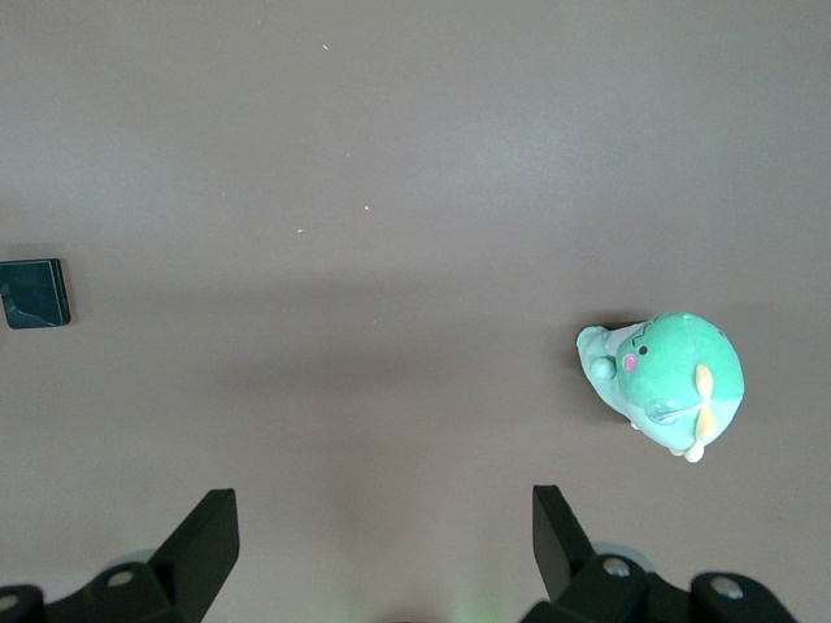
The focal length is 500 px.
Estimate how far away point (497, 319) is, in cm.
59.3
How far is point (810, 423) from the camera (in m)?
0.591
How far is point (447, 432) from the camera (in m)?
0.626
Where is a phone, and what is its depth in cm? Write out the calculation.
Location: (31, 293)
Opposite edges: (32, 259), (36, 328)
Size in the image = sqrt((36 - 32)^2 + (328 - 259)^2) = 69 px
True size: about 8.6 cm
Depth = focal length * true size / size in the image = 500 * 8.6 / 69 = 62.3 cm
